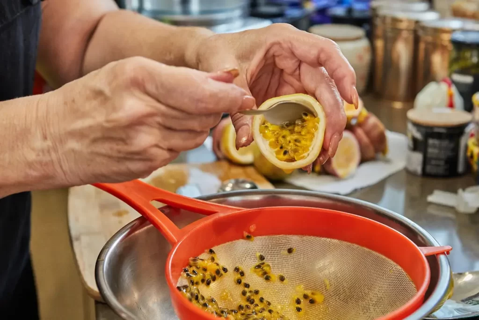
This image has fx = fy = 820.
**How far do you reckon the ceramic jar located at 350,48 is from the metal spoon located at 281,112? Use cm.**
57.7

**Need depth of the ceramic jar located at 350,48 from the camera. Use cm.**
134.7

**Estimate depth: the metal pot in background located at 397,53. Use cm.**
136.2

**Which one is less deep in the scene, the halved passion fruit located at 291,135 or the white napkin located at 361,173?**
halved passion fruit

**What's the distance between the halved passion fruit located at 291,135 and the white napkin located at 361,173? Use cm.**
29.7

